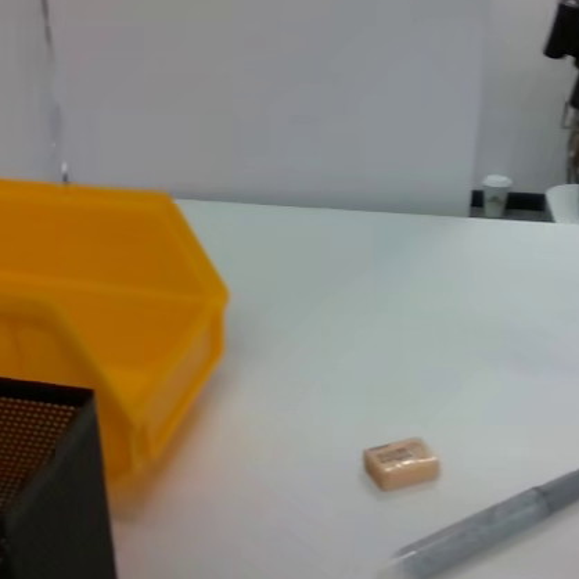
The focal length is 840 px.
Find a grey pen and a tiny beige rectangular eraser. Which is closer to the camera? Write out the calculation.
Grey pen: at (489, 527), depth ≈ 38.9 cm
Tiny beige rectangular eraser: at (399, 461), depth ≈ 43.0 cm
Depths: 38.9 < 43.0
Closer to the camera: grey pen
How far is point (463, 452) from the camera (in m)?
0.456
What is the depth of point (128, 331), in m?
0.518
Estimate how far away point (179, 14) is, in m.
0.778
